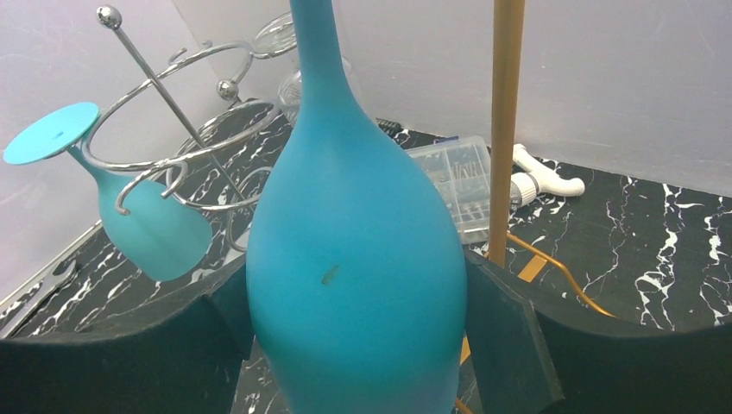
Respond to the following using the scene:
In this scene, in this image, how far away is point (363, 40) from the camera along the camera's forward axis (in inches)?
19.85

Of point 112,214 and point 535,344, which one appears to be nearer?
point 535,344

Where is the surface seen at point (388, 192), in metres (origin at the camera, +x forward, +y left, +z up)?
(0.093, -0.005, 0.004)

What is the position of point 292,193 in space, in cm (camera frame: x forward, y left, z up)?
(9.2, 1.8, 0.4)

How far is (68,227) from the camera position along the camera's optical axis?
0.663 m

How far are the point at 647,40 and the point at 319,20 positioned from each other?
0.383 metres

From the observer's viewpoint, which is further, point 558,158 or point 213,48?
point 558,158

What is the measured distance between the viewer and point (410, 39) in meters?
0.462

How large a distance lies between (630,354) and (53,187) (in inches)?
31.98

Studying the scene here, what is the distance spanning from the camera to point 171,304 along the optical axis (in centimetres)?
8.7

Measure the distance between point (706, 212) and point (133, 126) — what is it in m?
0.865

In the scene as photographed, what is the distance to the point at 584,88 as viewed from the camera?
1.283ft

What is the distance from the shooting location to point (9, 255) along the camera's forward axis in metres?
0.609

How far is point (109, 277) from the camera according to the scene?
52.9 cm

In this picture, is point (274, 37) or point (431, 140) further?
point (431, 140)

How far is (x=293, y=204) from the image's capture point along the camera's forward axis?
0.092 meters

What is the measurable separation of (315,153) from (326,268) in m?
0.028
